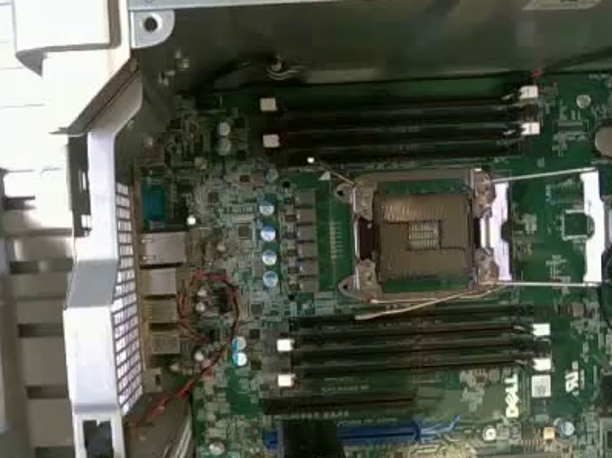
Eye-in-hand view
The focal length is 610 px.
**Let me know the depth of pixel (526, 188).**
15 inches.

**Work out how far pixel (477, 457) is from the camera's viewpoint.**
14 inches.

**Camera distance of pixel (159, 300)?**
13 inches.

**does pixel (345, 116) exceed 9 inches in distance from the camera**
Yes.

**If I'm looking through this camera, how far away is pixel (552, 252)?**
15 inches.

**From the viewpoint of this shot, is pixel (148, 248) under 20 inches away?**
Yes.

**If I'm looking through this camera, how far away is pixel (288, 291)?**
14 inches.

